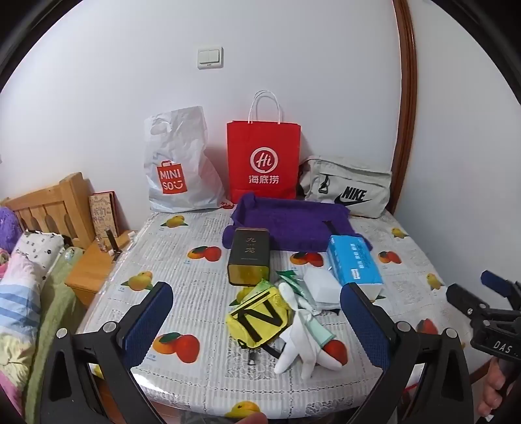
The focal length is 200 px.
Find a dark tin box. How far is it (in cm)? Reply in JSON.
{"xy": [248, 257], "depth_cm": 37.5}
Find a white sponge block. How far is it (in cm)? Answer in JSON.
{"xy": [321, 283], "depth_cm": 32.3}
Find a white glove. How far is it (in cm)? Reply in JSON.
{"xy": [301, 339], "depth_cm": 25.8}
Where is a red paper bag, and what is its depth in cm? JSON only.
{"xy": [263, 160], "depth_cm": 60.2}
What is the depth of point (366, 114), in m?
0.621
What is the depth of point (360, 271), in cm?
34.9
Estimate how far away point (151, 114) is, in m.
0.588
